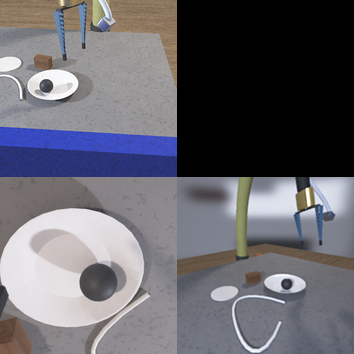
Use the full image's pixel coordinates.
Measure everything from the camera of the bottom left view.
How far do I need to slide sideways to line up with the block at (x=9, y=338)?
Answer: About 0.11 m to the left, I think.
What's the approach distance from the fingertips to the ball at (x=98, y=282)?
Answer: 0.10 m along the approach axis.
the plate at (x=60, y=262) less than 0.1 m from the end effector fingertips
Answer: No
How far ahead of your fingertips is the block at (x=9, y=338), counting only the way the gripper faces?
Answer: Around 0.08 m to go.
